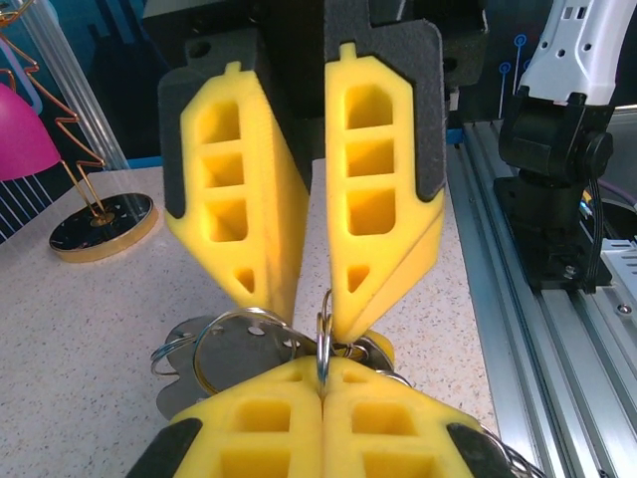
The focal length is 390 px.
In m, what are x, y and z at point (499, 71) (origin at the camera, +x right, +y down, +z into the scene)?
(0.293, -0.271, 0.624)

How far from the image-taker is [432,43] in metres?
0.083

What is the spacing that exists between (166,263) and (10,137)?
21.8 cm

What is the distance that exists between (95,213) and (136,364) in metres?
0.321

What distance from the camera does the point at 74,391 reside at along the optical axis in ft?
1.191

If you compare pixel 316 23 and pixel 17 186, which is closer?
pixel 316 23

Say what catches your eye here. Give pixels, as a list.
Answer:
- thin metal ring (323, 344)

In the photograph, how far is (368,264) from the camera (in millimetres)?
84

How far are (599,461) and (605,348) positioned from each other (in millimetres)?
93

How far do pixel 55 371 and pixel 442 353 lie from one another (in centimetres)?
37.7

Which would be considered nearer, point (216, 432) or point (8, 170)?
point (216, 432)

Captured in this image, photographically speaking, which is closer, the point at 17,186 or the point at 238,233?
the point at 238,233

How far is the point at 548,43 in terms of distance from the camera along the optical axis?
1.068 feet

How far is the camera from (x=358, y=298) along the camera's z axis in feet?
0.279

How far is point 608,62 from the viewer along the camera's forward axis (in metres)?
0.310

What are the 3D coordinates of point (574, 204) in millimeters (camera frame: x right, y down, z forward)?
(257, -34, 385)

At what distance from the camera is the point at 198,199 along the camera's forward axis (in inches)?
3.65

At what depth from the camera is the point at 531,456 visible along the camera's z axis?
25.8 centimetres
